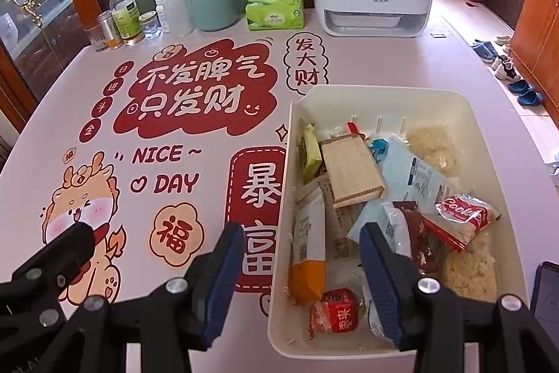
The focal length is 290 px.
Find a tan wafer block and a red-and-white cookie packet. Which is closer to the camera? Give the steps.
Tan wafer block: at (351, 173), depth ≈ 31.9 cm
Red-and-white cookie packet: at (461, 216), depth ≈ 26.1 cm
Depths: 26.1 < 31.9
Closer: red-and-white cookie packet
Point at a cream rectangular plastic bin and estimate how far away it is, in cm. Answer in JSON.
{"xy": [468, 111], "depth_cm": 34.7}
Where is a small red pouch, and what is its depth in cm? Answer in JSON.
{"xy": [336, 314], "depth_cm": 25.3}
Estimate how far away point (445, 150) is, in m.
0.376
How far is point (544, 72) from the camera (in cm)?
139.4
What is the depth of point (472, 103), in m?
0.470
